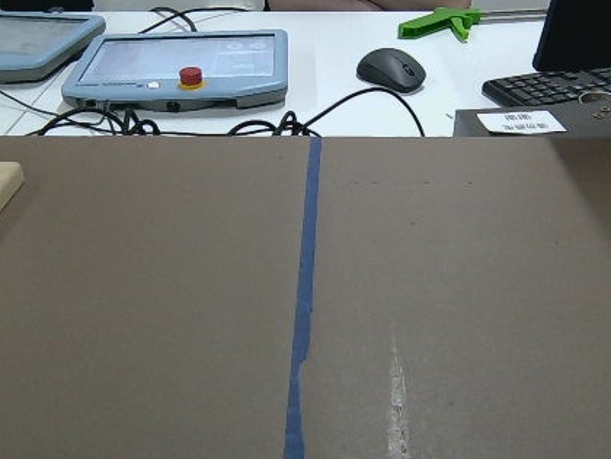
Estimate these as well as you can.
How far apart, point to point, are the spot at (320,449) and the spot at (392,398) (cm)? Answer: Roughly 4.9 cm.
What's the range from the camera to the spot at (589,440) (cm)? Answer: About 33.6 cm.
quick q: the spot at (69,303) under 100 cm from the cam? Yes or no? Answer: Yes
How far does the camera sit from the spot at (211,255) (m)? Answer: Depth: 0.462 m.
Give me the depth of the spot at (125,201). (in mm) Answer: I'd say 517 mm.
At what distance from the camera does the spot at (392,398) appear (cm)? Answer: The depth is 36.0 cm.
